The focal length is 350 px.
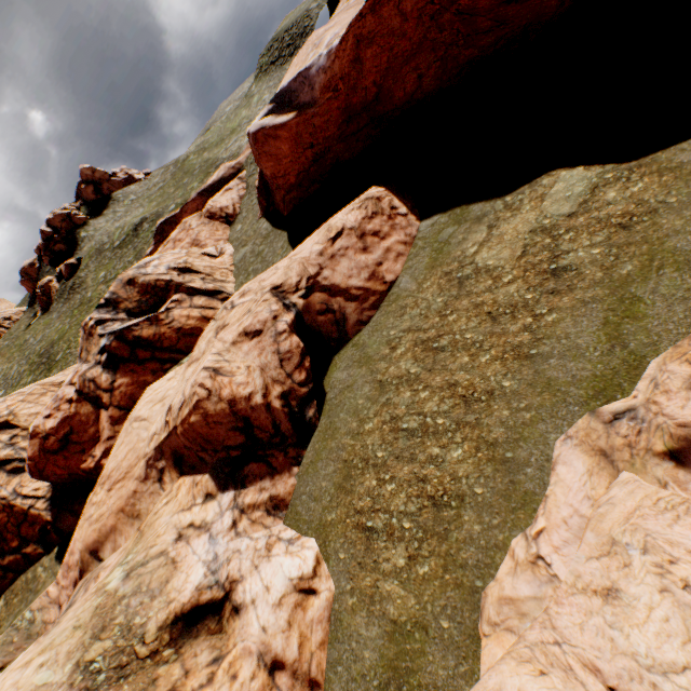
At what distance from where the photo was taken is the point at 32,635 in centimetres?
1588

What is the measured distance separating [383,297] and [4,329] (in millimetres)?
80393

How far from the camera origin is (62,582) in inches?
660

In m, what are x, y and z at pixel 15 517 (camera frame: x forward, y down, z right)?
(20.88, 10.40, -19.93)

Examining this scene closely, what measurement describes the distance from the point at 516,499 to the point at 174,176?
215ft

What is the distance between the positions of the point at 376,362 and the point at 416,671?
27.9ft

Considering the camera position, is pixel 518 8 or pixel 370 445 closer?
pixel 370 445

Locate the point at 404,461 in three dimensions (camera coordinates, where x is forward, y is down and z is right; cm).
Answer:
(1028, 345, 175)

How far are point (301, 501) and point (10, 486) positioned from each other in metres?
22.5

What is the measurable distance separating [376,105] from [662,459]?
21286mm

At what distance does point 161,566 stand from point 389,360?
31.9 ft

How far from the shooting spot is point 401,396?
38.0ft

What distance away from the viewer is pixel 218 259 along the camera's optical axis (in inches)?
1104

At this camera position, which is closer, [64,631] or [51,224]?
[64,631]

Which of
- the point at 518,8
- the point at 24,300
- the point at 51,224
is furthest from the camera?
the point at 24,300

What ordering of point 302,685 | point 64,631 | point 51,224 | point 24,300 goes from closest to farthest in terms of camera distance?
point 302,685
point 64,631
point 51,224
point 24,300

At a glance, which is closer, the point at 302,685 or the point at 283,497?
the point at 302,685

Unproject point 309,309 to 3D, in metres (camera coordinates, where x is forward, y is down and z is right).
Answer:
(14.80, -1.55, -1.55)

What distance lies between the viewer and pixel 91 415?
2030cm

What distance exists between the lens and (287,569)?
10.0 m

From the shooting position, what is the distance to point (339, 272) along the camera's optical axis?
49.6 feet

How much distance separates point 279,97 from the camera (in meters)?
20.2

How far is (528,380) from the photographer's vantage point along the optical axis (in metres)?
9.44
